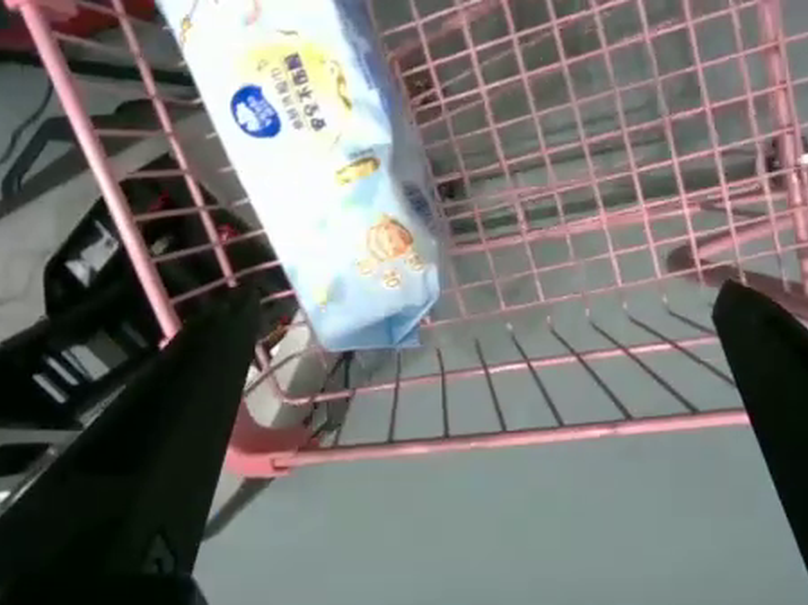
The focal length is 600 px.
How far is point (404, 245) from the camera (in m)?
0.28
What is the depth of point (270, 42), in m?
0.27
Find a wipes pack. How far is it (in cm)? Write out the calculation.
Location: (300, 92)
Edge pixels: (247, 190), (406, 118)
Apparent size = √((406 - 247)² + (190 - 118)²) = 175 px
True size ≈ 8.4 cm
Distance = focal length · true size / apparent size = 600 · 8.4 / 175 = 28.8 cm
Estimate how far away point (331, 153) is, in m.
0.28
